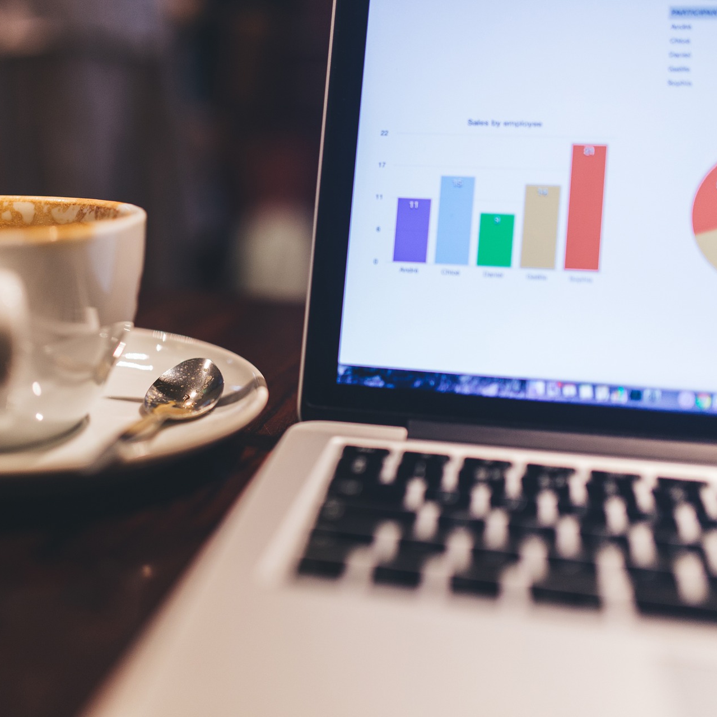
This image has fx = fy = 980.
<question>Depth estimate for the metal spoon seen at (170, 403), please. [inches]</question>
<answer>12.8 in</answer>
